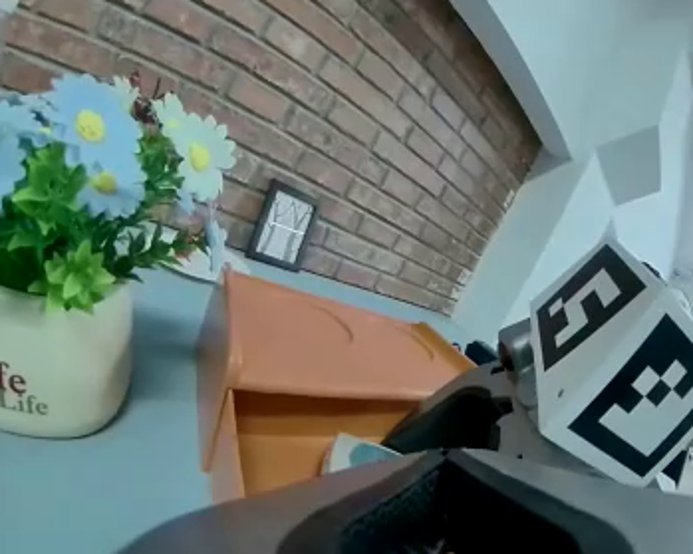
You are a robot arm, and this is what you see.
Input: Depth-wise, which is further back, the container at (296,368) or pixel (682,340)?
Output: the container at (296,368)
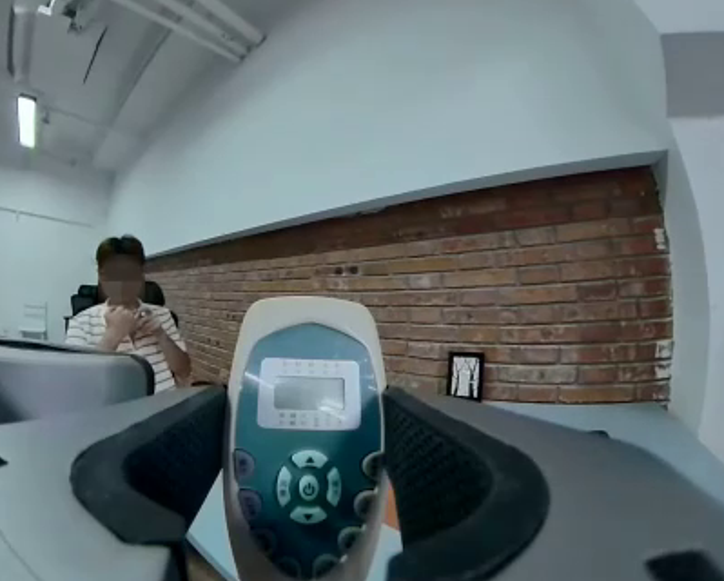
Input: Depth-wise, which is further back, the upright remote control at (303,420) or pixel (274,291)?
Output: pixel (274,291)
